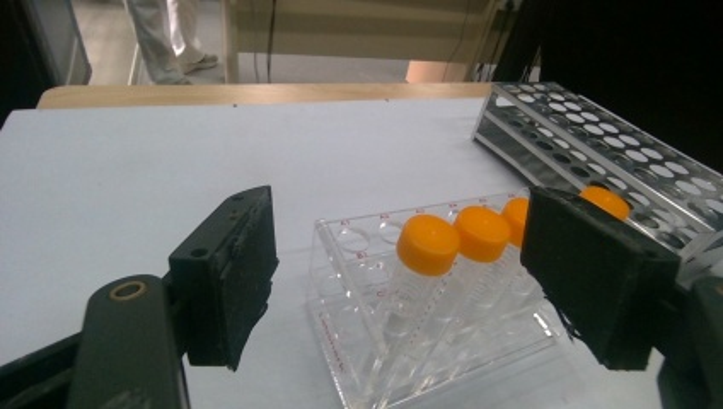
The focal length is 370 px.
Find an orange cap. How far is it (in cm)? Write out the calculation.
Pixel: (428, 244)
Opposite edges: (400, 233), (454, 256)
Apparent span = sqrt((454 - 400)^2 + (256 - 233)^2) = 59 px
True span: about 2.0 cm
Depth = focal length * true span / apparent span = 370 * 2.0 / 59 = 12.5 cm
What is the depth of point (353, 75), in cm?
240.9
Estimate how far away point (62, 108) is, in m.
0.398
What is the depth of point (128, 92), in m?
0.447
